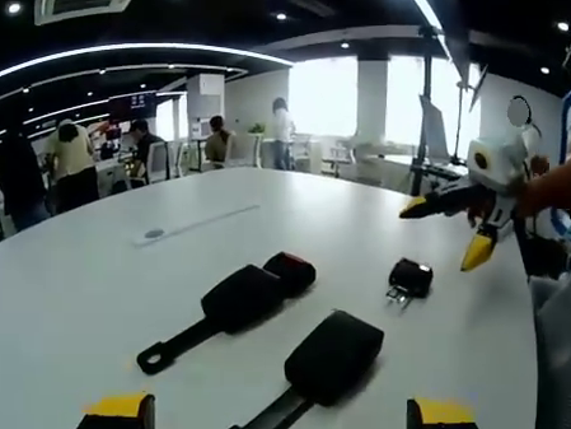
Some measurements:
**farther from camera: the point at [327, 410] than the point at [307, 206]?**
Nope

**camera to the point at [421, 206] distance pls**
11.9 inches

**Give an estimate of the distance between the point at [240, 191] and the point at [257, 371].**
22.3 inches

**Find the depth of the point at [391, 397].**
6.0 inches

**The point at [257, 371] is how far from the camera?**
7.1 inches

**Of the point at [240, 191] and the point at [290, 329], which one is farther from the camera?**
The point at [240, 191]

**Q: distance between the point at [327, 410] and the point at [391, 397]?**
2.0 inches

